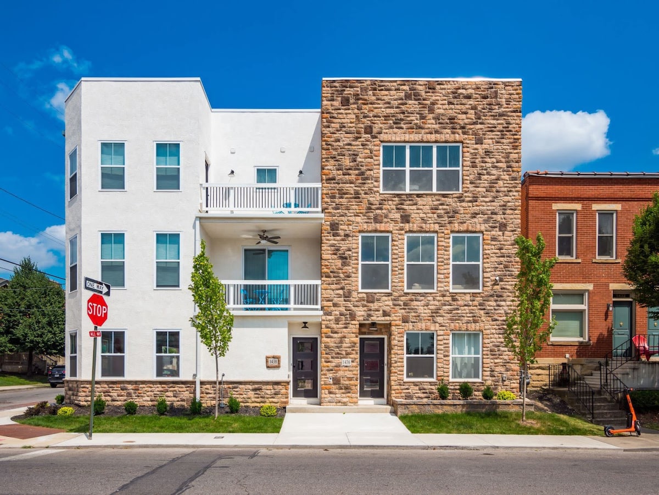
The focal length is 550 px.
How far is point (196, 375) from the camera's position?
17141mm

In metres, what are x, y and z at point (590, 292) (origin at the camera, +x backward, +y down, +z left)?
(-19.92, 1.62, -9.48)

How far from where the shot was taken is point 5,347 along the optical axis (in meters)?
36.2

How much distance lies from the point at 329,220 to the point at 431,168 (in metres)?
3.85

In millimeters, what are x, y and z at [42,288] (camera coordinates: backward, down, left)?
(-38469, 2867, 20147)

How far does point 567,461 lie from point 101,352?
1359 centimetres

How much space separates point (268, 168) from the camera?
20.1 meters

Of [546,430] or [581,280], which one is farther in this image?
[581,280]

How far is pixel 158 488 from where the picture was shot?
28.8ft

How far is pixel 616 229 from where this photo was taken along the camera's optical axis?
66.0ft

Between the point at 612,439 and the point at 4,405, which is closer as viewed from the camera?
the point at 612,439

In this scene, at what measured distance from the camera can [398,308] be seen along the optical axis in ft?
59.3

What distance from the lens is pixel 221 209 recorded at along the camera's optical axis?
17922mm

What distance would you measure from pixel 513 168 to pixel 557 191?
111 inches

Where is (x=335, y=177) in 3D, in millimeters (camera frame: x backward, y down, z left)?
(-18266, -2330, -192)

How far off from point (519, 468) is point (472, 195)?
977 cm

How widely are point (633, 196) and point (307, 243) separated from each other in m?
12.1

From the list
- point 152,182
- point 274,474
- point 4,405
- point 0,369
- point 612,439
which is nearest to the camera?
point 274,474

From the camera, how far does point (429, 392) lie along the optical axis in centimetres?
1778

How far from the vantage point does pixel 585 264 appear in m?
20.0

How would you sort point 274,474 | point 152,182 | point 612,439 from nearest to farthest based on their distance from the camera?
point 274,474 → point 612,439 → point 152,182

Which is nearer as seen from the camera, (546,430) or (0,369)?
(546,430)

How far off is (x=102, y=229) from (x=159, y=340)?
3.98m
